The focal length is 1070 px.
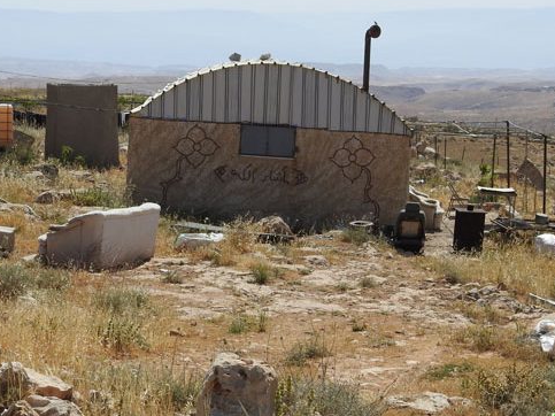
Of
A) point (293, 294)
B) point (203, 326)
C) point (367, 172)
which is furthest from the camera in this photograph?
point (367, 172)

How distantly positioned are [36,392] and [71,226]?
7860mm

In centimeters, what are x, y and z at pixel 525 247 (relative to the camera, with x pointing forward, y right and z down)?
(1846, 424, 68)

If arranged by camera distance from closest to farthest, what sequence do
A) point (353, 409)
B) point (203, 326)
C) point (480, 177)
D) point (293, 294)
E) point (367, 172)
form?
point (353, 409) < point (203, 326) < point (293, 294) < point (367, 172) < point (480, 177)

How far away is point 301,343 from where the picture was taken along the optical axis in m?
11.1

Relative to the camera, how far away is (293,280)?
50.7 feet

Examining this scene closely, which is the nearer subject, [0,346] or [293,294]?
[0,346]

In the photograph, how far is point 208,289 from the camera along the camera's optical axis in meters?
14.5

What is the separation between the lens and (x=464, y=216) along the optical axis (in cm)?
1864

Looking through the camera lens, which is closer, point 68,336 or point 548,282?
point 68,336

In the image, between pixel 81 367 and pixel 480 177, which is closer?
pixel 81 367

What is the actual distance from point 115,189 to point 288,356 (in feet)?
42.6

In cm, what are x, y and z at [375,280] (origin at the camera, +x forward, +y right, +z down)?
(1568, 142, 106)

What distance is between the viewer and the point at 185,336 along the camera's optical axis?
11.5 meters

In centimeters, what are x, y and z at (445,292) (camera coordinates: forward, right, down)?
(1512, 235, 118)

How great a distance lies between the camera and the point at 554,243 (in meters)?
17.8

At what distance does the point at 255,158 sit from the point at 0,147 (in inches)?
375

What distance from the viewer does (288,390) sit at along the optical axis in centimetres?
742

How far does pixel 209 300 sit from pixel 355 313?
1864 millimetres

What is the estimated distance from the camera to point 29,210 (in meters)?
19.3

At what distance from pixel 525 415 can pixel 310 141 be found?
543 inches

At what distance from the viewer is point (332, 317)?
1315 cm

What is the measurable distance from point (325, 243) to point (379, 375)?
29.1ft
